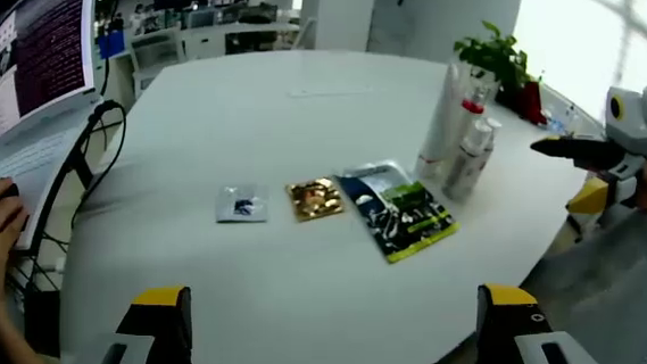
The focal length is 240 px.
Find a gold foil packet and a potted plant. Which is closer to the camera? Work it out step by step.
Gold foil packet: pixel (315, 198), depth: about 31.0 cm
Potted plant: pixel (495, 55), depth: about 75.3 cm
Compare the depths: 31.0 < 75.3
Closer to the camera: gold foil packet
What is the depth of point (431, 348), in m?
0.172
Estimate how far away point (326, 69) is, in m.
0.786
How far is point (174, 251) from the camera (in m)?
0.217
